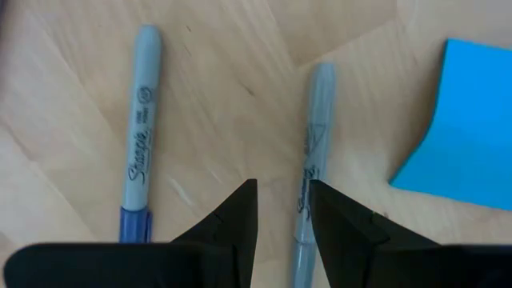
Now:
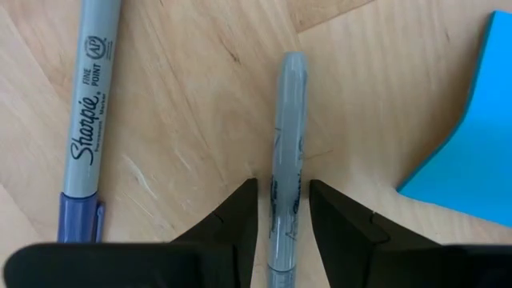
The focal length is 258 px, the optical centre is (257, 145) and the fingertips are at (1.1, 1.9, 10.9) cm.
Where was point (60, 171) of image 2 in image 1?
[119, 191]
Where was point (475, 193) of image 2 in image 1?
[453, 181]
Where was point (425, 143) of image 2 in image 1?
[407, 144]
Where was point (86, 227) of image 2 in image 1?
[139, 234]
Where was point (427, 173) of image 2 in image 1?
[411, 168]
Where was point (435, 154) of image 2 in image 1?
[415, 152]
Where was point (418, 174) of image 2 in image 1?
[403, 169]
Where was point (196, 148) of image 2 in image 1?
[223, 163]
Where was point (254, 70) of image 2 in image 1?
[265, 99]
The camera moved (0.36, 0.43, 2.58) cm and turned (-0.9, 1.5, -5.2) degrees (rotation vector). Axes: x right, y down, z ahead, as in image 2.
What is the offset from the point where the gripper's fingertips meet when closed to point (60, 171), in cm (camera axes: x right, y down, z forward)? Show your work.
Same point in image 1: (119, 191)
Lens distortion: small
Without the rotation = (119, 191) rotated by (0.9, -1.5, 5.2) degrees = (107, 174)
Disparity in x = 107 - 60 = 47 px
Pixels from centre = 107 - 257 = -150 px
Depth = (focal length * move right - pixels from centre * move ahead) / disparity = (258 * 0.36 - (-150) * 2.58) / 47 = (92.88 - (-387)) / 47 = 479.88 / 47 = 10.2 cm
Right of the camera = (x - centre x) * depth / focal length = (60 - 257) * 10.2 / 258 = -7.8 cm
Down from the camera = (y - centre y) * depth / focal length = (171 - 145) * 10.2 / 258 = 1.0 cm
Offset = (right, down, depth) - fingertips = (-7.8, 1.0, 10.2) - (1.1, 1.9, 10.9) = (-8.9, -0.9, -0.7) cm
Between the fingers? no
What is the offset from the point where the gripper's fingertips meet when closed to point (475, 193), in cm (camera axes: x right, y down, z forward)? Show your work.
Same point in image 1: (453, 181)
Lens distortion: small
Without the rotation = (453, 181) rotated by (0.9, -1.5, 5.2) degrees = (438, 193)
Disparity in x = 438 - 475 = -37 px
Pixels from centre = 438 - 257 = 181 px
Depth = (focal length * move right - pixels from centre * move ahead) / disparity = (258 * 0.36 - 181 * 2.58) / (-37) = (92.88 - 466.98) / (-37) = -374.1 / (-37) = 10.1 cm
Right of the camera ≈ 8.7 cm
Down from the camera ≈ 1.9 cm
Offset = (right, down, depth) - fingertips = (8.7, 1.9, 10.1) - (1.1, 1.9, 10.9) = (7.6, 0.0, -0.8) cm
Between the fingers? no
